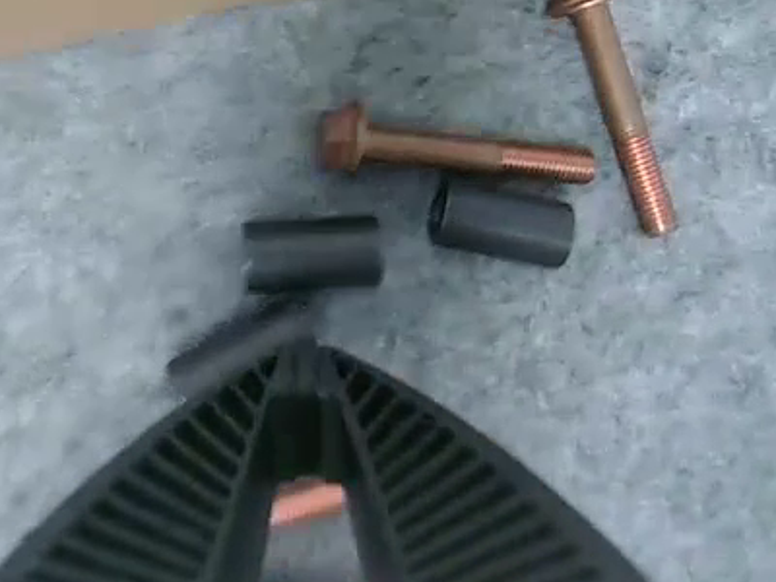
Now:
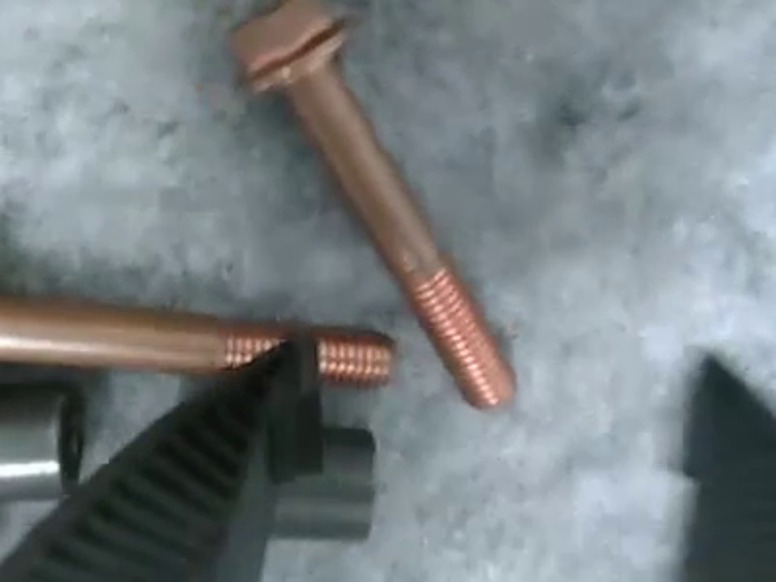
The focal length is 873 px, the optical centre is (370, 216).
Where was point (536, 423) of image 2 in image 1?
[655, 268]
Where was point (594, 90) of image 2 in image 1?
[665, 57]
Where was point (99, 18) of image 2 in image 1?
[384, 21]
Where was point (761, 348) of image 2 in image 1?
out of view
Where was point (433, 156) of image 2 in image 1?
[576, 98]
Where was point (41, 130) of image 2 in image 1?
[352, 83]
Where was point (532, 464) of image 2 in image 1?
[656, 296]
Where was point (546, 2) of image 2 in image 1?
[631, 11]
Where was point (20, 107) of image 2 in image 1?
[340, 70]
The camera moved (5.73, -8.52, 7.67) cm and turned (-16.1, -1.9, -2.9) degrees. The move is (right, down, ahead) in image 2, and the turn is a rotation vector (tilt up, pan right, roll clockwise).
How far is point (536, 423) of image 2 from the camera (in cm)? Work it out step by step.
In image 1: (655, 268)
Lens distortion: small
With the camera's turn undone = (655, 268) rotated by (16.1, 1.9, 2.9) degrees = (697, 34)
Disparity in y = 34 - 423 = -389 px
Pixels from centre = 34 - 216 = -182 px
Depth = (focal length * move down - pixels from centre * move ahead) / disparity = (873 * (-8.52) - (-182) * 7.67) / (-389) = (-7437.96 - (-1395.94)) / (-389) = -6042.02 / (-389) = 15.5 cm
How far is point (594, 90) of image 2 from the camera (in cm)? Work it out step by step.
In image 1: (665, 57)
Lens distortion: small
With the camera's turn undone = (665, 57) rotated by (16.1, 1.9, 2.9) degrees = (743, -203)
Disparity in y = -203 - 90 = -293 px
Pixels from centre = -203 - 216 = -419 px
Depth = (focal length * move down - pixels from centre * move ahead) / disparity = (873 * (-8.52) - (-419) * 7.67) / (-293) = (-7437.96 - (-3213.73)) / (-293) = -4224.23 / (-293) = 14.4 cm
